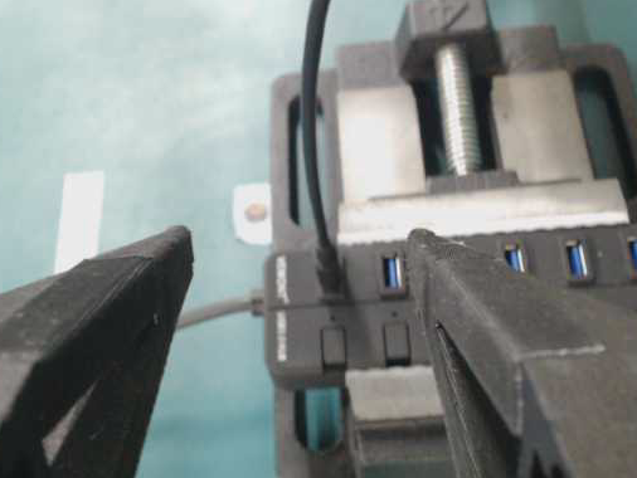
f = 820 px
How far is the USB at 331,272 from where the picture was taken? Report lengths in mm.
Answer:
262mm.
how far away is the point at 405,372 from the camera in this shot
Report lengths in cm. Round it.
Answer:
26cm.
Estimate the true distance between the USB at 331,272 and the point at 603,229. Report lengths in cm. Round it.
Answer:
10cm.
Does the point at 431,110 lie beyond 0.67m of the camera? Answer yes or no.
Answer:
No.
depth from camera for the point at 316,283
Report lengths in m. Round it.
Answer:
0.27m.
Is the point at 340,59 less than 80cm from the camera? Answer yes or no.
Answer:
Yes.
